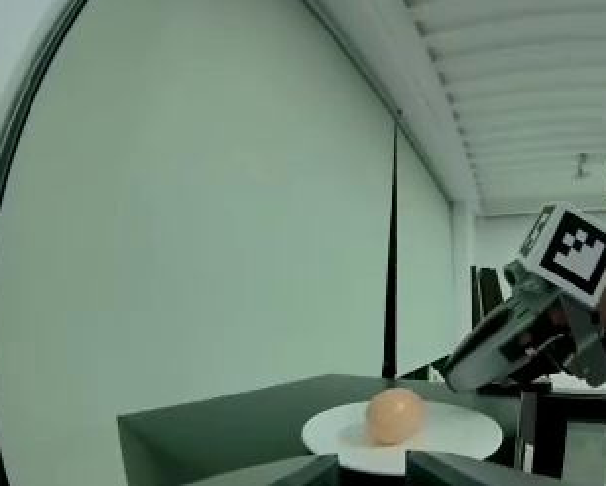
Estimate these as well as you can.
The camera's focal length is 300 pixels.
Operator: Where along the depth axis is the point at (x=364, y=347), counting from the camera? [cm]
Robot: Maybe 136 cm.
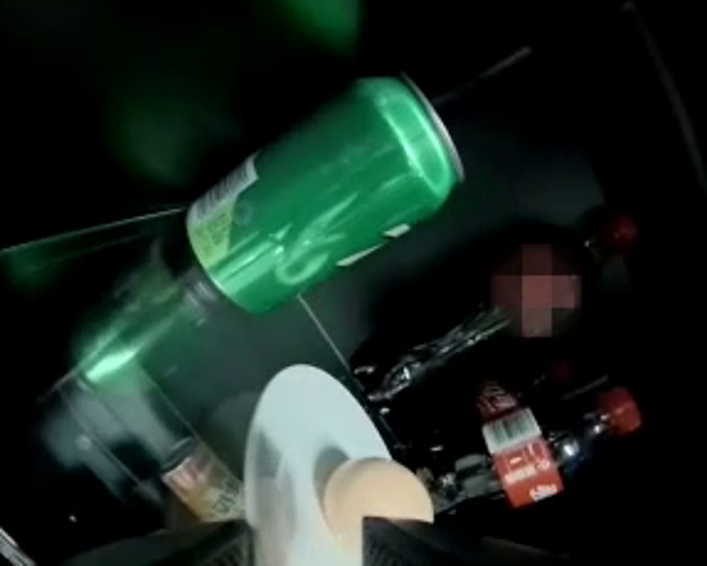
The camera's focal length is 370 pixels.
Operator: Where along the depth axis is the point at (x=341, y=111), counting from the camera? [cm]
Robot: Maybe 14 cm.
